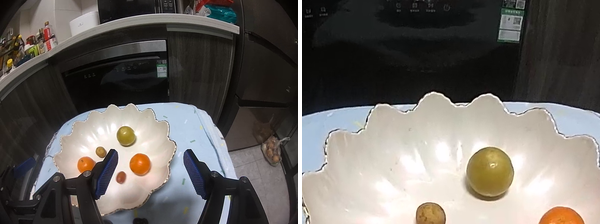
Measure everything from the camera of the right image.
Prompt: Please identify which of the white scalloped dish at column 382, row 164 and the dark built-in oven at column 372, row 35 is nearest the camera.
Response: white scalloped dish

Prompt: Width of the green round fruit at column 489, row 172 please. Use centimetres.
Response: 5

